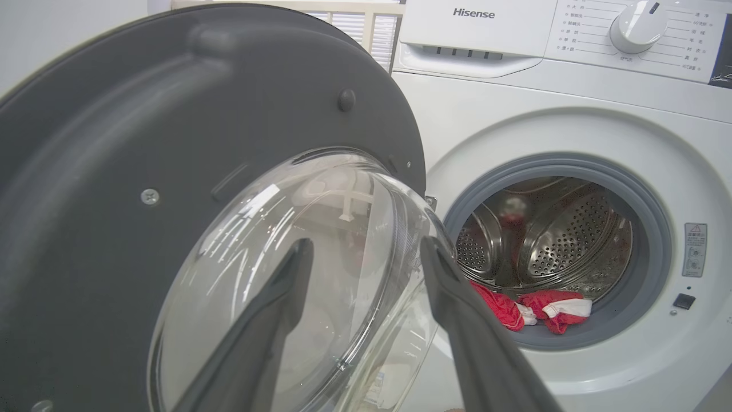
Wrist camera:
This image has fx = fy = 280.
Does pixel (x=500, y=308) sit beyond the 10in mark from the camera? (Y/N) Y.
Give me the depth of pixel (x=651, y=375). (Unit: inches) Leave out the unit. 15.8
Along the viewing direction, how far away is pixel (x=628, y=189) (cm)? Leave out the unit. 36.6
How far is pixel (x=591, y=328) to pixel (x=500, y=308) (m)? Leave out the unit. 0.140
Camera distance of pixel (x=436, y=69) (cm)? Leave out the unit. 40.1
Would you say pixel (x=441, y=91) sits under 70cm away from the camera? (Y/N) Y.
